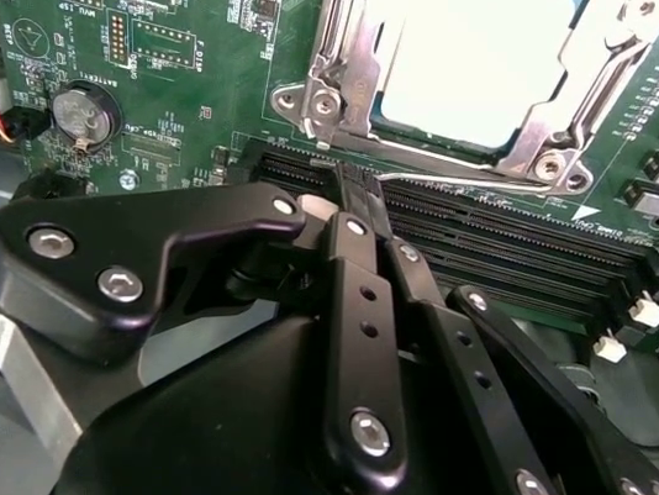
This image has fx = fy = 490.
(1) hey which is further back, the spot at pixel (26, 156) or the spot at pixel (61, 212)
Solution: the spot at pixel (26, 156)
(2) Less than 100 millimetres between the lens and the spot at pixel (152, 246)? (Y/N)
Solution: Y
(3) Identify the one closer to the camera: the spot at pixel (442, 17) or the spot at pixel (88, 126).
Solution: the spot at pixel (442, 17)
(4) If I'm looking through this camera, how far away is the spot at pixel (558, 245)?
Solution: approximately 168 millimetres
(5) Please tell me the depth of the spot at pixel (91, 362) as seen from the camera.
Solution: approximately 69 millimetres
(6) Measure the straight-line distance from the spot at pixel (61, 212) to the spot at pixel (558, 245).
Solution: approximately 151 millimetres
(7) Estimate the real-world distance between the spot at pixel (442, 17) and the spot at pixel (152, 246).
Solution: approximately 92 millimetres
